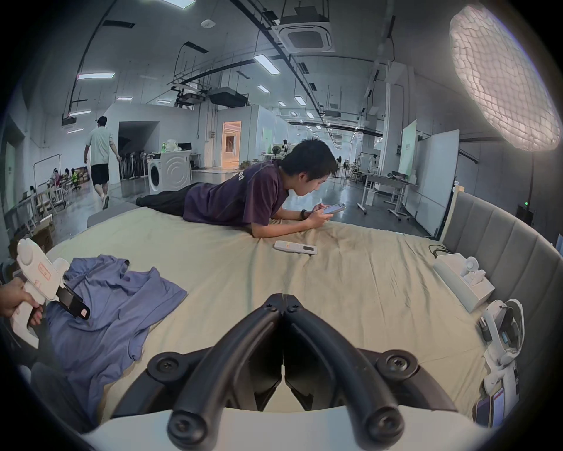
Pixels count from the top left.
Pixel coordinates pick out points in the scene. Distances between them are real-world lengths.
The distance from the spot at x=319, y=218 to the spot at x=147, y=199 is 1184 millimeters.
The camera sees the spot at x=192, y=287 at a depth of 370 millimeters.
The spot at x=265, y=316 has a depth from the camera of 78 millimeters.
